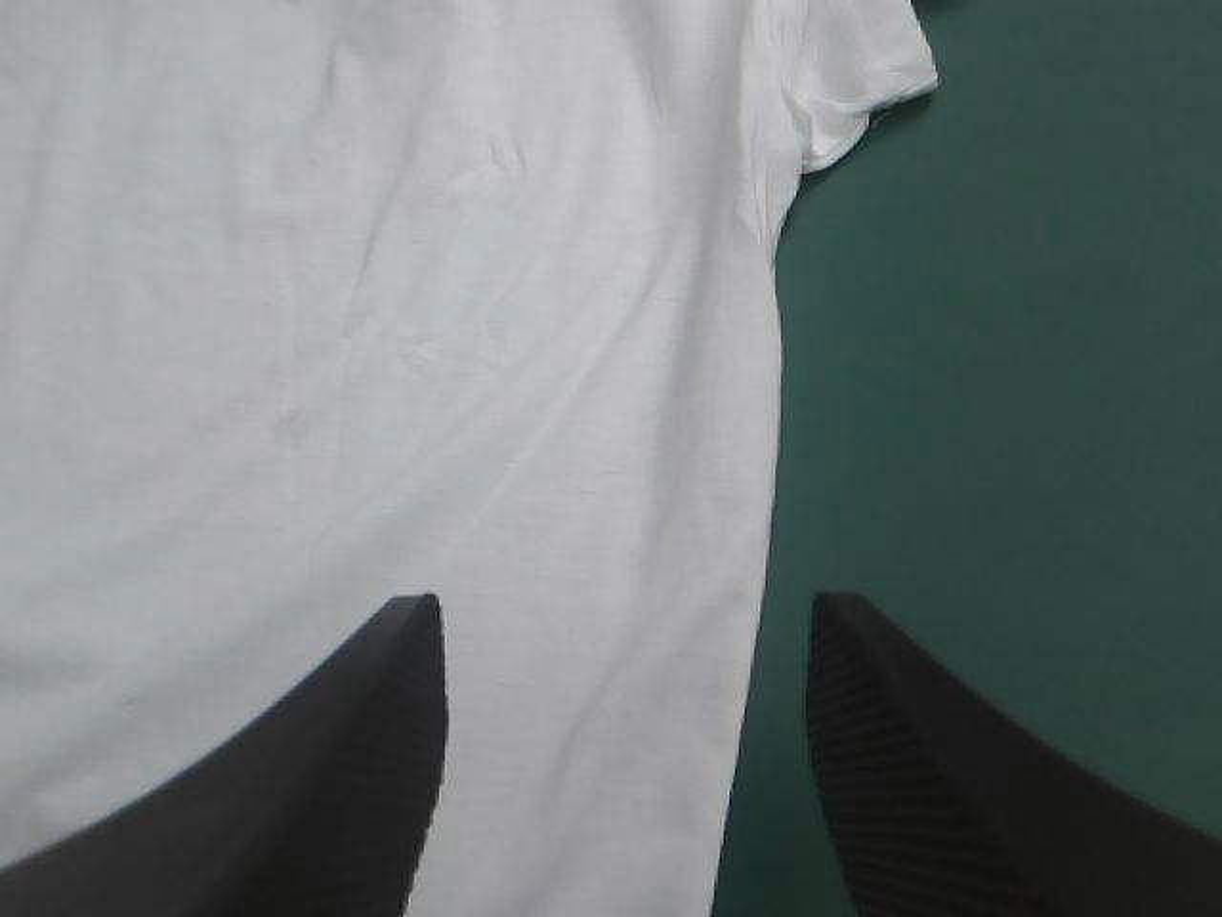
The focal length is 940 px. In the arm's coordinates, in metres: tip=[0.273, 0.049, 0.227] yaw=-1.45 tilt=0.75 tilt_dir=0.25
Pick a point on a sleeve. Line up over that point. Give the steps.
Sleeve: pixel (860, 79)
Spot straight below the gripper: (670, 727)
Offset right in the image: about 0.066 m
Offset up in the image: about 0.212 m
Image right, in the arm's axes = (cos(yaw), sin(yaw)) = (cos(-1.45), sin(-1.45)) = (0.121, -0.993)
Image up, in the arm's axes = (-sin(yaw), cos(yaw)) = (0.993, 0.121)
Move = offset right * image right + offset up * image up = 0.066 * (0.121, -0.993) + 0.212 * (0.993, 0.121) = (0.219, -0.040) m
Target = tip + move = (0.273, 0.049) + (0.219, -0.040) = (0.492, 0.009) m
Length of the move = sqrt(0.219^2 + (-0.040)^2) = 0.223 m
Lined up to begin with (within 0.02 m)? 0.223 >= 0.02, so no
